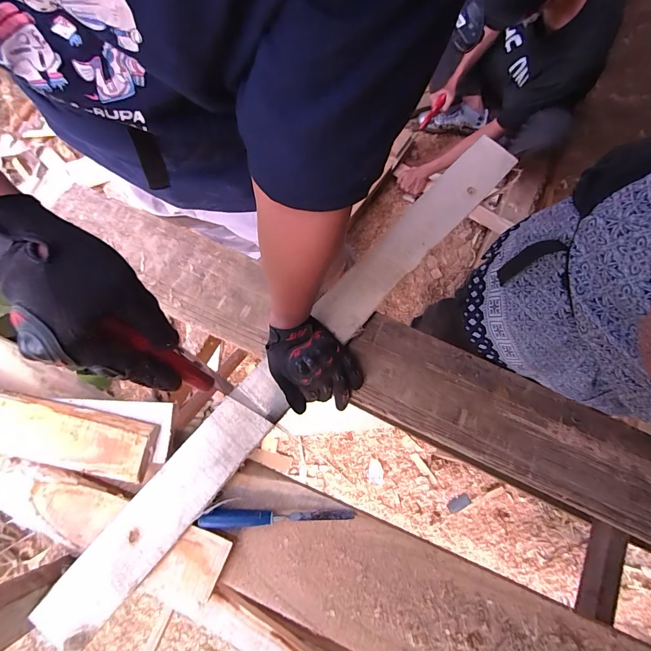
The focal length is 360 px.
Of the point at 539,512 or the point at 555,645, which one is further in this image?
the point at 539,512

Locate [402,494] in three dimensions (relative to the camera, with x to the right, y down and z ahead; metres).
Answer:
(0.265, 0.582, 1.225)

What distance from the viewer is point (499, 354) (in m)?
0.566

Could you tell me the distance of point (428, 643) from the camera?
50.0cm

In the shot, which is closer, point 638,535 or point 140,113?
point 140,113

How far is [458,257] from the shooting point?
1287mm

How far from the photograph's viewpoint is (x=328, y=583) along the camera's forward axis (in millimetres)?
521

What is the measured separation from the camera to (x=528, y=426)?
22.33 inches

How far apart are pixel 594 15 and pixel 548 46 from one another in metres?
0.102

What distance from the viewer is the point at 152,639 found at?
3.408ft

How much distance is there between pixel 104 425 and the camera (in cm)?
54.7

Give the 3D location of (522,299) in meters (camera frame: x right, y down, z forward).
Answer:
(0.273, -0.036, 0.493)

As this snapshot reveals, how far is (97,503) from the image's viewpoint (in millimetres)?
544

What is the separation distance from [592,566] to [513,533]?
0.613m

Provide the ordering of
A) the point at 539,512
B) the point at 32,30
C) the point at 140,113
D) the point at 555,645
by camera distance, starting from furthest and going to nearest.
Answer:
the point at 539,512 → the point at 555,645 → the point at 140,113 → the point at 32,30

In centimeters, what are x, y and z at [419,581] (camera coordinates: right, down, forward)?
(13.6, 37.2, 51.8)

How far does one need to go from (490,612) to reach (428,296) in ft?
3.095

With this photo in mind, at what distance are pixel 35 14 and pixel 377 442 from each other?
1.243 meters

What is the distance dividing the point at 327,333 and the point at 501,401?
11.93 inches

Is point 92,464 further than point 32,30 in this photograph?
Yes

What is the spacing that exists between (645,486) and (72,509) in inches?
34.43

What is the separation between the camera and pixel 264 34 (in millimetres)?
214

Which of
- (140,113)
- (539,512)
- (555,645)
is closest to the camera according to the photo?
(140,113)
